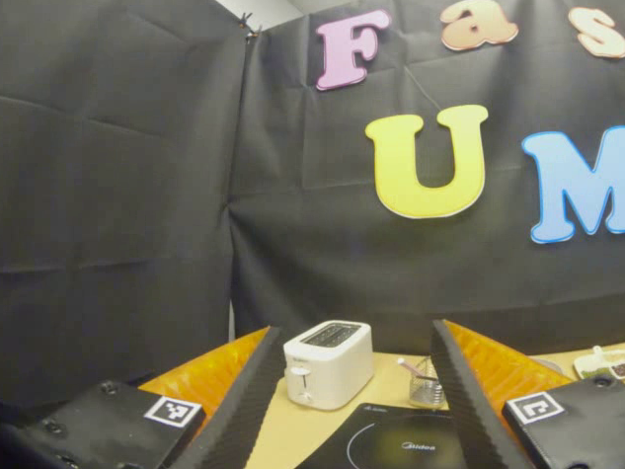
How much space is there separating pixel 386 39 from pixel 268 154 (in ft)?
2.080

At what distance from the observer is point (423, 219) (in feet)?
2.664

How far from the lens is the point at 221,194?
1079 millimetres

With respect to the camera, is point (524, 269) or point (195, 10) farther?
point (195, 10)

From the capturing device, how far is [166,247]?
883 millimetres

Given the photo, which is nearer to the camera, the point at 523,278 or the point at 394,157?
the point at 523,278

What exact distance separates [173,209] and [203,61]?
0.642 m

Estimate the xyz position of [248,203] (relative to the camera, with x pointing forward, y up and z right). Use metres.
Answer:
(1.106, 0.119, -0.230)

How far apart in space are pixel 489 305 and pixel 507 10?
1.061 metres

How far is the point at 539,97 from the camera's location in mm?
620

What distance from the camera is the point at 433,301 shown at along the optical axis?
79.7 cm

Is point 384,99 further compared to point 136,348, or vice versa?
point 384,99

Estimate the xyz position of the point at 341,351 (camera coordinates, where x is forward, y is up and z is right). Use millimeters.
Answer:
(584, -263, 49)

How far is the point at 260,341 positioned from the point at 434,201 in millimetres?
751

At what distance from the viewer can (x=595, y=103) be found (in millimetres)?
527

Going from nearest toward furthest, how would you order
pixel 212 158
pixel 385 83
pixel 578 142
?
pixel 578 142, pixel 385 83, pixel 212 158

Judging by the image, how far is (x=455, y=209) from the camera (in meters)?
0.764

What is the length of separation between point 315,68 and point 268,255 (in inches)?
30.95

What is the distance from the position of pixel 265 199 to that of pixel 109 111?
0.615 m

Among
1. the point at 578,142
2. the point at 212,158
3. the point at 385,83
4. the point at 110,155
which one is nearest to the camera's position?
the point at 578,142

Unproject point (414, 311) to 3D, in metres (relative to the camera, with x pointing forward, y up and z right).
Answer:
(0.826, -0.251, 0.274)

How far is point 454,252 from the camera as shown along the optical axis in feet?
2.525

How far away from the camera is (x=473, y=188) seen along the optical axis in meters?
0.738
